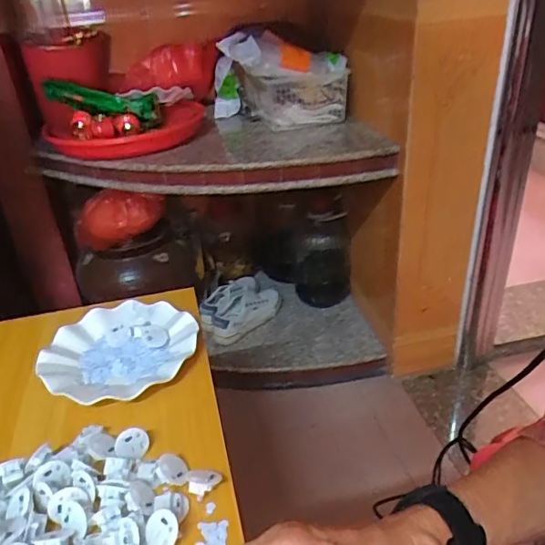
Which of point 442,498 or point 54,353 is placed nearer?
point 442,498

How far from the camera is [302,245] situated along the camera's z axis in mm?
1477

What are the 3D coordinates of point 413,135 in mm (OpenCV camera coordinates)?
(265, -258, 959)

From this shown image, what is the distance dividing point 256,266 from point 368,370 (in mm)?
482

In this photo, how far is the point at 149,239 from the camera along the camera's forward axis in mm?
1261

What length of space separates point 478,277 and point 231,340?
633 millimetres

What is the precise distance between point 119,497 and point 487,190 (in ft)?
3.005

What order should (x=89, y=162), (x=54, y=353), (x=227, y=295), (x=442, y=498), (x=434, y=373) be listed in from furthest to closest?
(x=227, y=295)
(x=434, y=373)
(x=89, y=162)
(x=54, y=353)
(x=442, y=498)

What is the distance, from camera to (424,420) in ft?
3.832

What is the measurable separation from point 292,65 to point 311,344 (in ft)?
2.242

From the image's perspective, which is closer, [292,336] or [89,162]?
[89,162]

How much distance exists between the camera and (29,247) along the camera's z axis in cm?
138.2

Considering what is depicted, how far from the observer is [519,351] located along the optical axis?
51.78 inches

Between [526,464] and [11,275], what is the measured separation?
1.385m

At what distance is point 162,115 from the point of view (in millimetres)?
1116

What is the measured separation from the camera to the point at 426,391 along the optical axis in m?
1.251

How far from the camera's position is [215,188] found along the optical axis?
3.298 feet

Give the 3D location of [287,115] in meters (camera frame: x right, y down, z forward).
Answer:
(0.032, -0.340, 1.101)

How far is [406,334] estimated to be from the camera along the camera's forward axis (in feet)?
3.975

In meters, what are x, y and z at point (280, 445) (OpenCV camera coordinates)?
(0.017, 0.377, 1.114)

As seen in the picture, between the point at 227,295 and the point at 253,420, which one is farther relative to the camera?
the point at 227,295

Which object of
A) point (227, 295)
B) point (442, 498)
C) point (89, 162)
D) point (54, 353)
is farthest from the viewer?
point (227, 295)

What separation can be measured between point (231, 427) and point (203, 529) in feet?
2.347
